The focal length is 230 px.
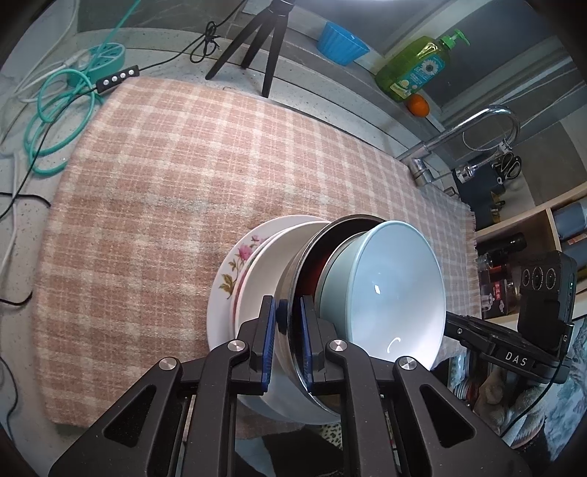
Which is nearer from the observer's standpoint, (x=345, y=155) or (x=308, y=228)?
(x=308, y=228)

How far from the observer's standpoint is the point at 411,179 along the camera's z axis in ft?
1.439

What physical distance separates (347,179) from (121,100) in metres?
0.332

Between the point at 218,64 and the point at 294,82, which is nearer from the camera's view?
the point at 218,64

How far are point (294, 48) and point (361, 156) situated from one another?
260mm

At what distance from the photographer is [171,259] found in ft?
0.575

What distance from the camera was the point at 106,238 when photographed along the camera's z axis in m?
0.150

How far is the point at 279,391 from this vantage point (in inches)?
5.46

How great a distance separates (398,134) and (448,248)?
334 mm

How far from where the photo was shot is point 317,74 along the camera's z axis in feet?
1.211

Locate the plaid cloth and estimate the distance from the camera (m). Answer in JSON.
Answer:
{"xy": [165, 176], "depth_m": 0.189}

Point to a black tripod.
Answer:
(261, 40)

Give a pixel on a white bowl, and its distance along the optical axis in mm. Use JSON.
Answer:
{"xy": [268, 264], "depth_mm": 165}

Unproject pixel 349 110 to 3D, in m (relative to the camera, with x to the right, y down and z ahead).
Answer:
(0.145, -0.318, 0.462)

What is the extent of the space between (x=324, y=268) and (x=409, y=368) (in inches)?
2.89

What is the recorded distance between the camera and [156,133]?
194mm

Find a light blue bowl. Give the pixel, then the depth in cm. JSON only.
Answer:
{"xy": [385, 286], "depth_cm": 14.0}

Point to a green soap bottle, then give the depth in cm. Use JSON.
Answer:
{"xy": [415, 70], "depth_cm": 33.5}

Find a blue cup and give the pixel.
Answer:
(341, 42)

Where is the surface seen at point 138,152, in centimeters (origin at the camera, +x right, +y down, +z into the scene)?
(-15.5, -9.4, 17.9)

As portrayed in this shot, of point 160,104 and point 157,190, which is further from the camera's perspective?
point 160,104

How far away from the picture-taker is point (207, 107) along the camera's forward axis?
235mm

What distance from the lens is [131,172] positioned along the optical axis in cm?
17.2
